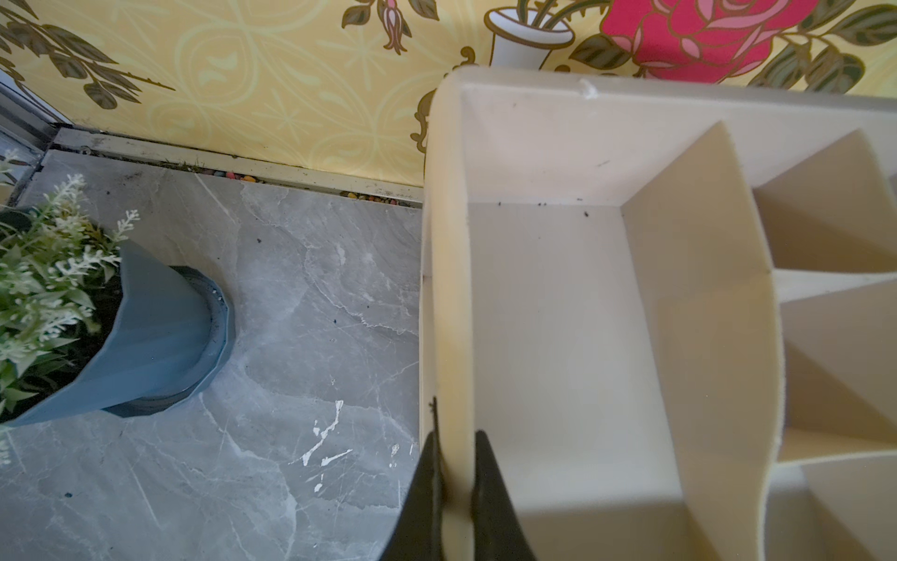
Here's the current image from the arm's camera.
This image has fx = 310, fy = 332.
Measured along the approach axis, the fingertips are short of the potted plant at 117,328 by 9.9cm.
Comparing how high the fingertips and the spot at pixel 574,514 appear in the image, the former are higher.
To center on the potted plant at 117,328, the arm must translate left.
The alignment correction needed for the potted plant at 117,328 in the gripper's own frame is 21.2cm to the left and 3.1cm down.
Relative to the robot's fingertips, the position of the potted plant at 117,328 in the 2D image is higher.
